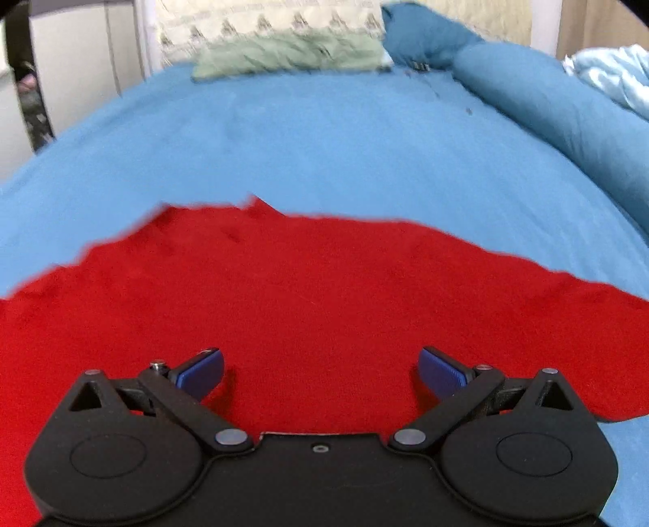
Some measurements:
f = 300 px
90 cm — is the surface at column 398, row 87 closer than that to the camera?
Yes

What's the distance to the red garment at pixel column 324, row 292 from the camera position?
~18.3 cm

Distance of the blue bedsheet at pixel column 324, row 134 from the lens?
~36.5 cm

